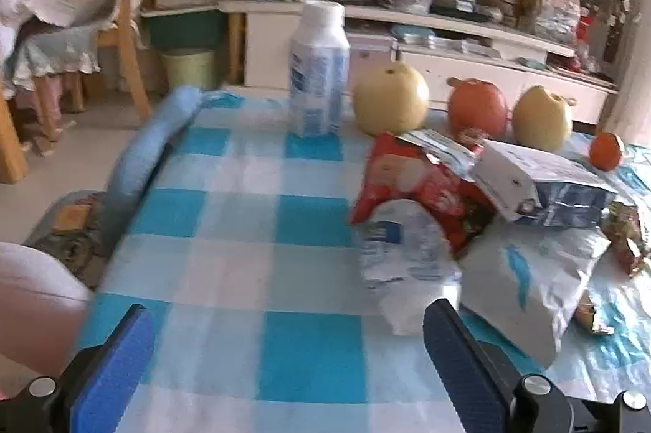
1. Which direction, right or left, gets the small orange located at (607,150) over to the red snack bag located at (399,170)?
left
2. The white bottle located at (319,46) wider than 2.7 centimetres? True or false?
true
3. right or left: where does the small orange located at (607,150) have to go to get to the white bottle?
left
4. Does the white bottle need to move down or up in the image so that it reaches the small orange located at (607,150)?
down
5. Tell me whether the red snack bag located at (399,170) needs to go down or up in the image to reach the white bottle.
up
